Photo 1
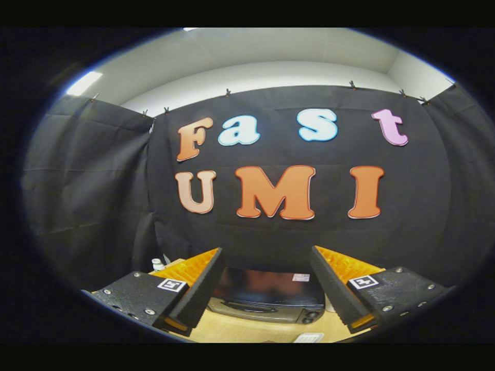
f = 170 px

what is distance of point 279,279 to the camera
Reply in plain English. I'd say 506 millimetres.
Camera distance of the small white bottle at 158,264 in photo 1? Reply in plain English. Approximately 596 millimetres.
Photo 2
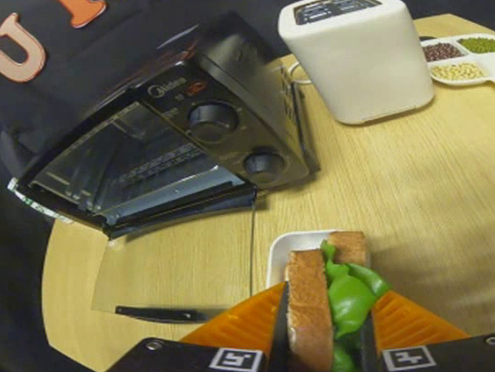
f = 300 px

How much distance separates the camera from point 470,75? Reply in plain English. It's about 228 millimetres away.
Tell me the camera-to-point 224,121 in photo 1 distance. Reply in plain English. Maybe 876 millimetres.
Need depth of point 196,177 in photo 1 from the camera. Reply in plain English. About 940 millimetres.
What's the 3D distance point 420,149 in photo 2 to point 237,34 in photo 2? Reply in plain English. It comes to 221 millimetres.
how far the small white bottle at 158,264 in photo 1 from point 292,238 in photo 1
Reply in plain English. That's roughly 650 millimetres.
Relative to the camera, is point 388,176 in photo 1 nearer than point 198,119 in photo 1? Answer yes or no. yes
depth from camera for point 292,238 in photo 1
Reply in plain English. It's roughly 750 millimetres from the lens.
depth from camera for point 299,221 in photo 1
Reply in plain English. Estimated at 740 millimetres.
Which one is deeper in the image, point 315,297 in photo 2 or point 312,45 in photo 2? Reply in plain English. Point 312,45 in photo 2 is further away.
